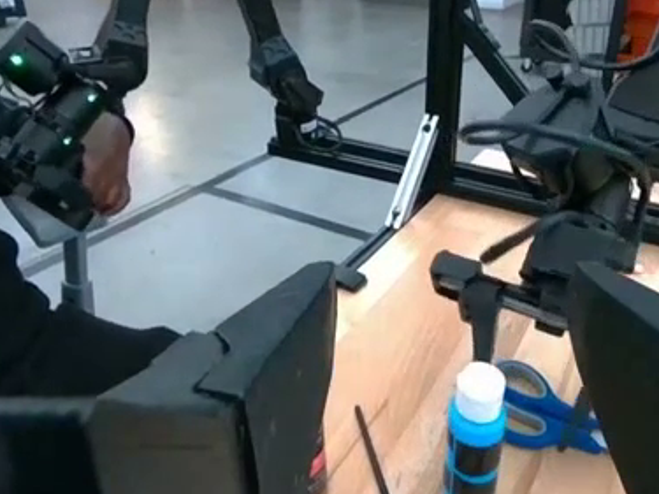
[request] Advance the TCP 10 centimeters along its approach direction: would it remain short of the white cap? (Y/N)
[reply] Y
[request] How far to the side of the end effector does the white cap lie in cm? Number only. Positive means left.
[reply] -3.0
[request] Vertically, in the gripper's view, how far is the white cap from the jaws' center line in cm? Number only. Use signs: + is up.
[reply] -16.0
